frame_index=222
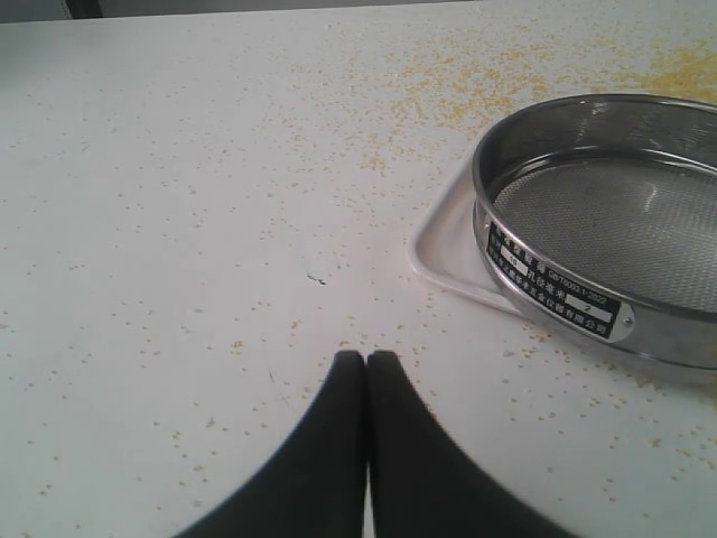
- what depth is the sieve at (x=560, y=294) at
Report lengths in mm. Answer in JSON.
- {"estimate_mm": 259}
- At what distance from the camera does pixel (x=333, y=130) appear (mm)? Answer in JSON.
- {"estimate_mm": 452}
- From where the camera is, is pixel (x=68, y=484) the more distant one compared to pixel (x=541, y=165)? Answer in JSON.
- {"estimate": false}
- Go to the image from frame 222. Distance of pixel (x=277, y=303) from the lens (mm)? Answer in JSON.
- {"estimate_mm": 316}
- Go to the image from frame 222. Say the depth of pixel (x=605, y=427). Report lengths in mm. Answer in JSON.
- {"estimate_mm": 252}
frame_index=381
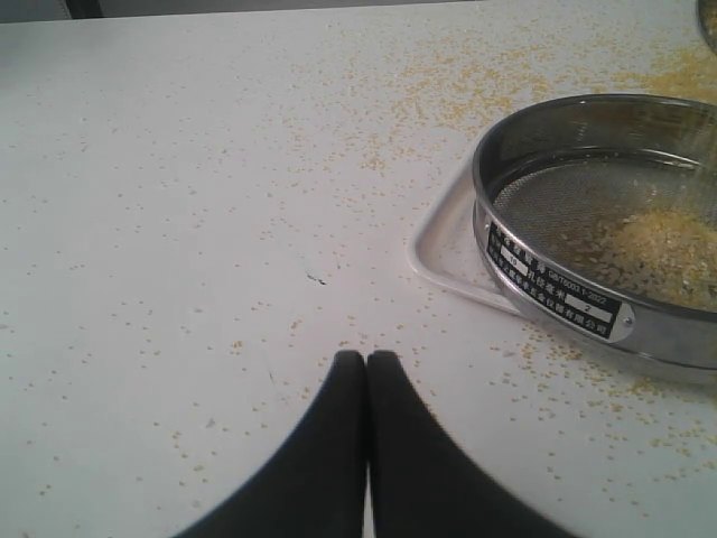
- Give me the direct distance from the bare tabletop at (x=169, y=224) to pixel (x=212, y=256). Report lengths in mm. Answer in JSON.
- {"estimate_mm": 48}
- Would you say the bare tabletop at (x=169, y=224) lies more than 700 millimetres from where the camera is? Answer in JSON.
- {"estimate": false}
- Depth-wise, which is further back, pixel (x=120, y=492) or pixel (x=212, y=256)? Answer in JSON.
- {"estimate": "pixel (x=212, y=256)"}
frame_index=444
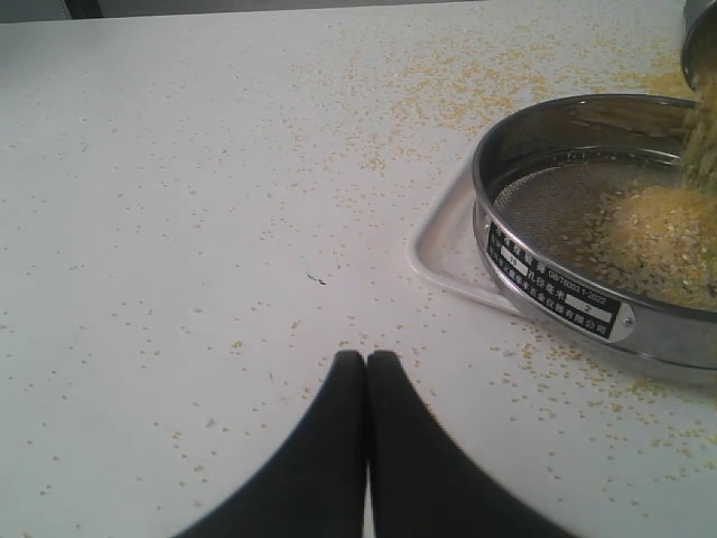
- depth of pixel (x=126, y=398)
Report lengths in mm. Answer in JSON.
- {"estimate_mm": 274}
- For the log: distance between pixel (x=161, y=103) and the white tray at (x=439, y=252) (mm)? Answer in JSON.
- {"estimate_mm": 307}
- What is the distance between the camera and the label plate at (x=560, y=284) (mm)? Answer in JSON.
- {"estimate_mm": 256}
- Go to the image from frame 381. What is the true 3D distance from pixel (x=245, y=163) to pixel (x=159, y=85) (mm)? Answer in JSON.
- {"estimate_mm": 168}
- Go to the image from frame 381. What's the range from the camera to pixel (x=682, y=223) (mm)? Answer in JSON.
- {"estimate_mm": 333}
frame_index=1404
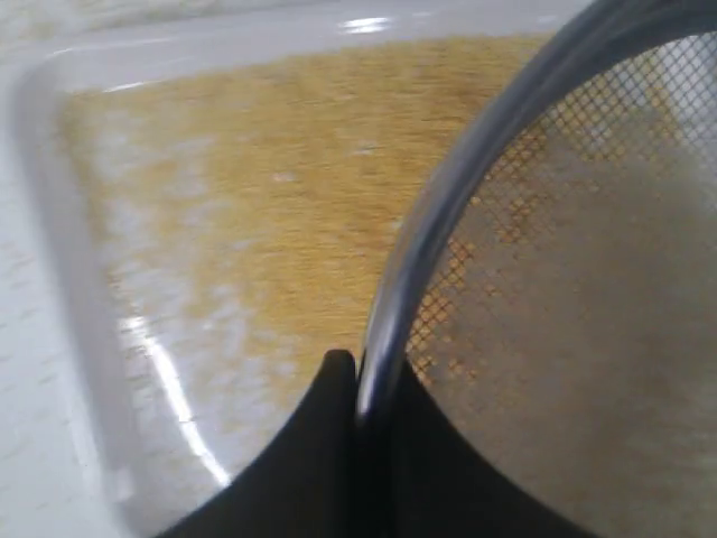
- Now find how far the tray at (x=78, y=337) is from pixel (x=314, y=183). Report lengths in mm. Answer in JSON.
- {"estimate_mm": 99}
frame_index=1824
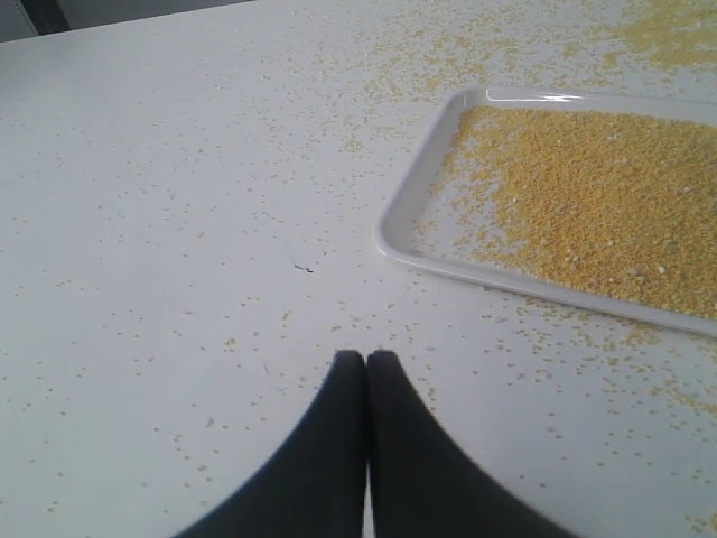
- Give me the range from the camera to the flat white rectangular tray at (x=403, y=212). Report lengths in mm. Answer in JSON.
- {"estimate_mm": 343}
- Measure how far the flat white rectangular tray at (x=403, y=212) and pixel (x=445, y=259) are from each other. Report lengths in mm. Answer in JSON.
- {"estimate_mm": 47}
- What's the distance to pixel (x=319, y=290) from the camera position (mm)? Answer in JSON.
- {"estimate_mm": 311}
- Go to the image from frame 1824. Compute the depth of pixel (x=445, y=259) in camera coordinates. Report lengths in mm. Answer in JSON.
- {"estimate_mm": 313}
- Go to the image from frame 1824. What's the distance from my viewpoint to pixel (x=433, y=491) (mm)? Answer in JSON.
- {"estimate_mm": 68}
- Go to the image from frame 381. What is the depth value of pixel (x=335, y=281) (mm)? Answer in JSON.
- {"estimate_mm": 327}
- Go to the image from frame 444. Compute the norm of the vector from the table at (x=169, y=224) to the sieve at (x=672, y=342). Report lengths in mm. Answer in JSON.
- {"estimate_mm": 299}
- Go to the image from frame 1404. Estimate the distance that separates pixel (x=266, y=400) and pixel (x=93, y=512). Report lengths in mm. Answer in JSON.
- {"estimate_mm": 74}
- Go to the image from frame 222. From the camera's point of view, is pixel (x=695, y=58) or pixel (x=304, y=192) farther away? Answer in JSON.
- {"estimate": "pixel (x=695, y=58)"}
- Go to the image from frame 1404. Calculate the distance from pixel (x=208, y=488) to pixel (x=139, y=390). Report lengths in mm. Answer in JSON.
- {"estimate_mm": 44}
